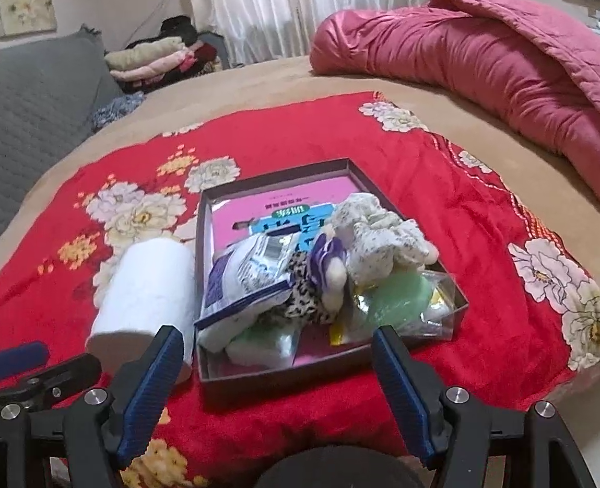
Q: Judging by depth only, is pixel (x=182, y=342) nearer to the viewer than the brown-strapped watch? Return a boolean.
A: I can't see the brown-strapped watch here.
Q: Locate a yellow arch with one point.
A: I can't spot any yellow arch.
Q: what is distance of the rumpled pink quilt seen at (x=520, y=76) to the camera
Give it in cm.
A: 48.2 cm
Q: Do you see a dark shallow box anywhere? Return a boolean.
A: true
